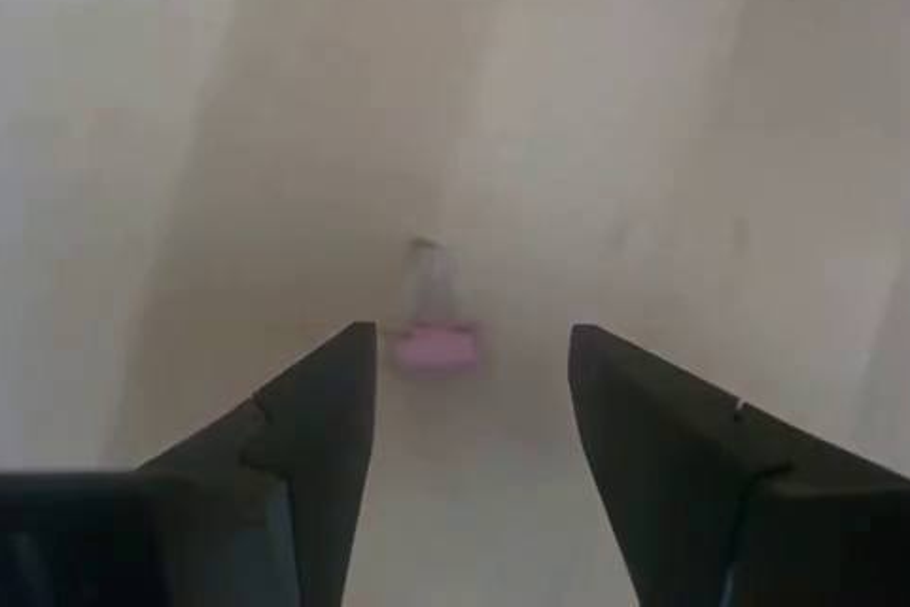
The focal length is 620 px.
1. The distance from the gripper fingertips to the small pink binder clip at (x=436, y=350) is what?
0.4 inches
